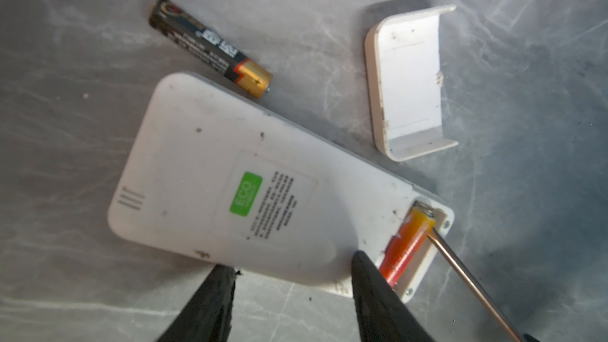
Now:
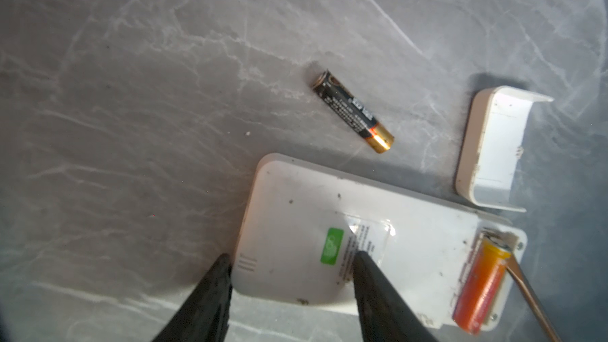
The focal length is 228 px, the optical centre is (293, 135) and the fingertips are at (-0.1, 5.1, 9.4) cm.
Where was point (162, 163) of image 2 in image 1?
out of view
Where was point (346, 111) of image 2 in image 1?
[197, 49]
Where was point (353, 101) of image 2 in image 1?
[205, 35]
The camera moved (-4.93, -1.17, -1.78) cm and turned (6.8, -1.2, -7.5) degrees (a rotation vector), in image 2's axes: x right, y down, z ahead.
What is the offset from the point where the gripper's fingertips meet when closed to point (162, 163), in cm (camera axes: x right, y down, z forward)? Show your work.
Same point in image 1: out of view, so can't triangulate
Depth ~ 9.6 cm
Right of the camera = (x - centre x) * depth / focal length = (162 - 293) * 9.6 / 228 = -5.5 cm
Down from the camera = (y - centre y) * depth / focal length = (163 - 135) * 9.6 / 228 = 1.2 cm
From the fingertips = (right, down, depth) - fingertips = (-5.5, 1.2, 9.6) - (-0.1, 5.1, 9.4) = (-5.4, -3.9, 0.2) cm
Between the fingers? no
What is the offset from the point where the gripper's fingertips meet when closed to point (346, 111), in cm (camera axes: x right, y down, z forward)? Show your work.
Same point in image 1: (197, 49)
Lens distortion: small
Corrected for the turn = (197, 49) rotated by (-6.8, 1.2, 7.5) degrees = (216, 68)
Disparity in x = 216 - 346 = -130 px
Pixels from centre = 216 - 293 = -77 px
Depth = (focal length * move right - pixels from centre * move ahead) / disparity = (228 * (-4.93) - (-77) * (-1.78)) / (-130) = (-1124.04 - 137.06) / (-130) = -1261.1 / (-130) = 9.7 cm
Right of the camera = (x - centre x) * depth / focal length = (346 - 293) * 9.7 / 228 = 2.3 cm
Down from the camera = (y - centre y) * depth / focal length = (111 - 135) * 9.7 / 228 = -1.0 cm
From the fingertips = (right, down, depth) - fingertips = (2.3, -1.0, 9.7) - (-0.1, 5.1, 9.4) = (2.4, -6.1, 0.3) cm
Between the fingers? no
